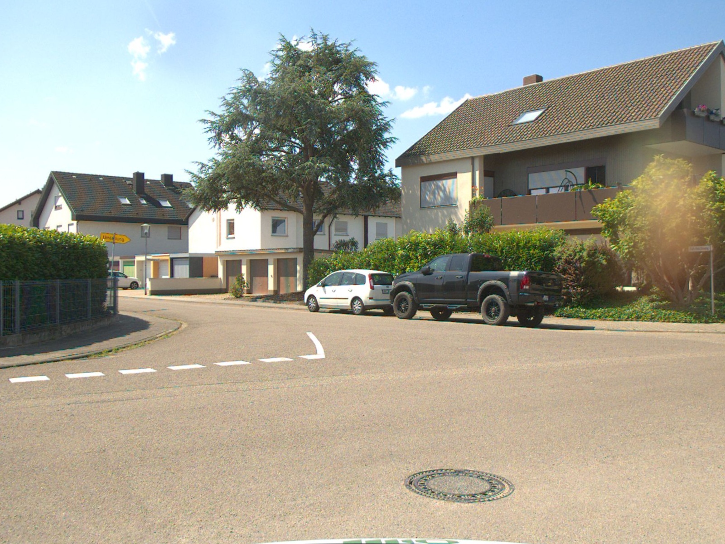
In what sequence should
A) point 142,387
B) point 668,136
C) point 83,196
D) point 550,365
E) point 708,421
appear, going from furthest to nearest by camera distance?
point 83,196 → point 668,136 → point 550,365 → point 142,387 → point 708,421

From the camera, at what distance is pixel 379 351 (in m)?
13.2

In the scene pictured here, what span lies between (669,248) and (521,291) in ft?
30.2

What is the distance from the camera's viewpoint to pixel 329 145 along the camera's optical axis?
36999 millimetres

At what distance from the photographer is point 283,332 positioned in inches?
711

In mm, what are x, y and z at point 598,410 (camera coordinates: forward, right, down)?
(7440, 2402, 1341)

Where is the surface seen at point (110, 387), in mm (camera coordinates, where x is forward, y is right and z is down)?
(9282, -3193, 1393)

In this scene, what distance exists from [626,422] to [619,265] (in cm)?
1935

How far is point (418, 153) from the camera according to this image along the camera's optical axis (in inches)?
1457

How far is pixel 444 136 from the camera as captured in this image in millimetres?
37410

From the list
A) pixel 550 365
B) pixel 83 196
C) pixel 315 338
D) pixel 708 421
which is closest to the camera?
pixel 708 421

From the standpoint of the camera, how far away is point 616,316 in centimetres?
2262

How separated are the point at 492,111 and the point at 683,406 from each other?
3146 cm

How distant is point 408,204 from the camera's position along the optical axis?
37.3m

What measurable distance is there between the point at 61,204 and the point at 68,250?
2270 inches

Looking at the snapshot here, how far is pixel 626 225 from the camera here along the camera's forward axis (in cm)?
2329

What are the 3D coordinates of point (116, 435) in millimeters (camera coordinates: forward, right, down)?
(6436, -2166, 1372)

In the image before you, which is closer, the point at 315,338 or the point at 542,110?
the point at 315,338

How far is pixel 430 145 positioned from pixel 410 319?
55.1 feet

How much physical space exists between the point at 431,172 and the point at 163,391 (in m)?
28.5

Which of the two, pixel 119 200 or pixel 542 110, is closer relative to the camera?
pixel 542 110

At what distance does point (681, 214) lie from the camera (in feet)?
72.6

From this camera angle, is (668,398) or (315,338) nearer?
(668,398)
